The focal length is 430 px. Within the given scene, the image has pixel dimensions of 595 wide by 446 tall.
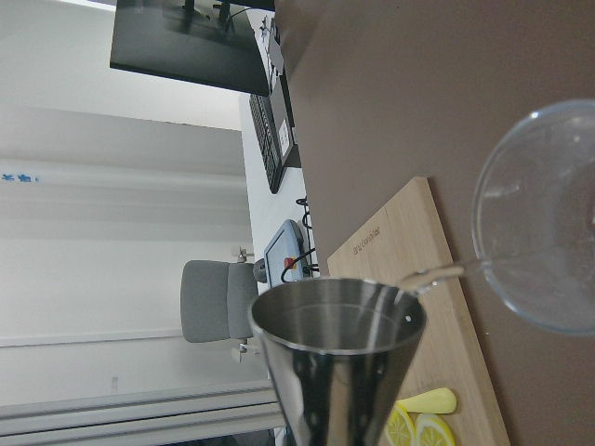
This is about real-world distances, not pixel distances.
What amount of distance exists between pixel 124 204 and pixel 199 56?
2.040 metres

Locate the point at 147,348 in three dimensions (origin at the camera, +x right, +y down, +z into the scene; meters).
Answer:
(-0.834, 0.684, 2.395)

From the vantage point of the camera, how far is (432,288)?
43.3cm

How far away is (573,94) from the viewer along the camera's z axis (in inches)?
12.48

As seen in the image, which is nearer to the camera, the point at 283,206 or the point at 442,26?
the point at 442,26

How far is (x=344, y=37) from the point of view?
667mm

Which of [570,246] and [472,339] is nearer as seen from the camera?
[570,246]

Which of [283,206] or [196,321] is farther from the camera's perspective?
[196,321]

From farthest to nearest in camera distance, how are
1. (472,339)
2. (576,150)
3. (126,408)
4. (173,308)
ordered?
(173,308)
(126,408)
(472,339)
(576,150)

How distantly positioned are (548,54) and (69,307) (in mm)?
2544

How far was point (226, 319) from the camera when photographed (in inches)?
92.58

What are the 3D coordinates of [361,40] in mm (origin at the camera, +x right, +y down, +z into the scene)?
(90, -264, 616)

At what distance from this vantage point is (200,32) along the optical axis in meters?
0.982

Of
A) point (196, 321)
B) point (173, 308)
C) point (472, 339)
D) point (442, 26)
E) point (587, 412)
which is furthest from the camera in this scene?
point (173, 308)

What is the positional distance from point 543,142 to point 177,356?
8.337 ft

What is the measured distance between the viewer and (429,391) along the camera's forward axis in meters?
0.424

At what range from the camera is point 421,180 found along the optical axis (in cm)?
46.5

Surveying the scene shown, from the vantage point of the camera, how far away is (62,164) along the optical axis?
2.315m

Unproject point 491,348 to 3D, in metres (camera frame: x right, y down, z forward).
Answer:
(0.171, 0.109, 0.382)

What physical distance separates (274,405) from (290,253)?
0.504 meters

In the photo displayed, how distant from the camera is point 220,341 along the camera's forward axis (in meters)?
2.549

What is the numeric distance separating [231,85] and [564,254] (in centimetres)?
83.2

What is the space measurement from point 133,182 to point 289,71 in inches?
71.03
